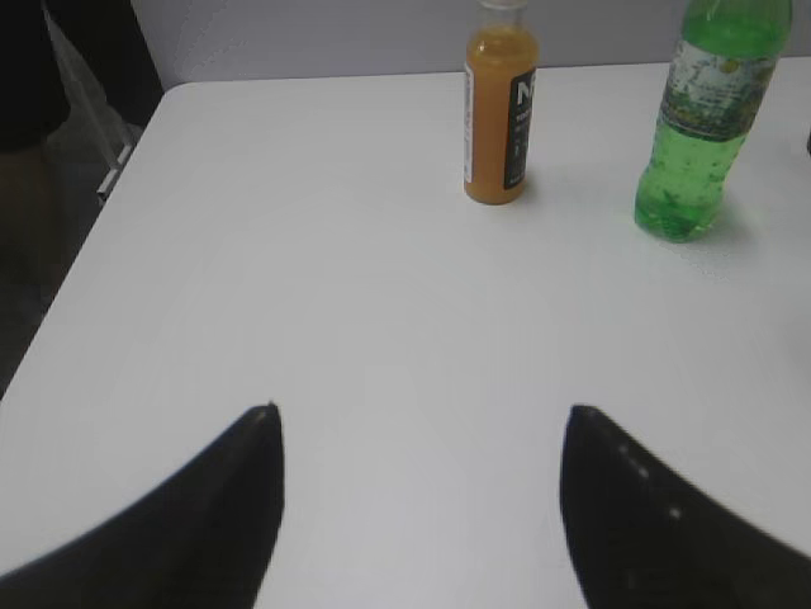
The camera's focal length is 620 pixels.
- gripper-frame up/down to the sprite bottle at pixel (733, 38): Up 80mm.
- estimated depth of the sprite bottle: 344mm.
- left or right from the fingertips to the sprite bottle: Right.
